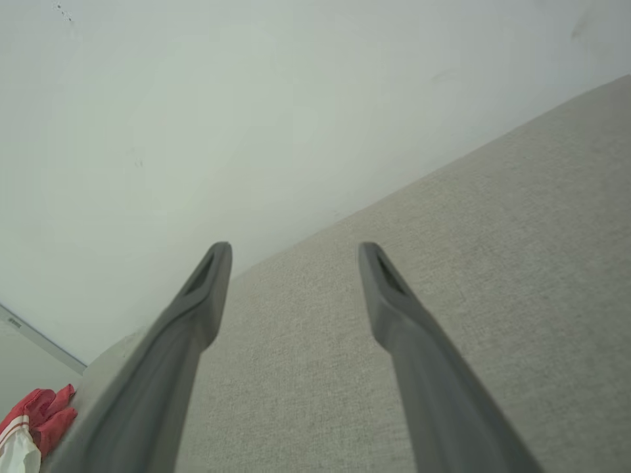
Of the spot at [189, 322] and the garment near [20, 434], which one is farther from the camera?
The garment near [20, 434].
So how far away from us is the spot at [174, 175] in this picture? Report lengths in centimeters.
63cm.
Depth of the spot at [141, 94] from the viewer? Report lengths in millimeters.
555mm.
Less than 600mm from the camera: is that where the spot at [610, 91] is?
Yes.
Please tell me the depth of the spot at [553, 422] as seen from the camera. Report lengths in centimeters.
17cm.
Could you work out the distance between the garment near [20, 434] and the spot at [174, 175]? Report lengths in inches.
19in.
